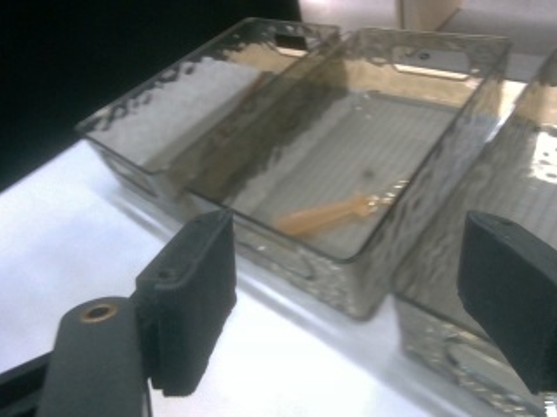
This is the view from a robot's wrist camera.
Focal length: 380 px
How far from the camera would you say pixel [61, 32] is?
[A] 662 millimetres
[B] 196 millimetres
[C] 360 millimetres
[A] 662 millimetres
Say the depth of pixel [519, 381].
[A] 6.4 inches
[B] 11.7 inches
[A] 6.4 inches
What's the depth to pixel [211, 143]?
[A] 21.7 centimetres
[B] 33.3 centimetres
[B] 33.3 centimetres
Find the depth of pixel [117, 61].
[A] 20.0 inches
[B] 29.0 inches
[B] 29.0 inches
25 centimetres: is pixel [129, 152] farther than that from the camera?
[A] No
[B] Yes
[B] Yes
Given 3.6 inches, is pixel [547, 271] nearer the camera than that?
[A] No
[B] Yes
[B] Yes
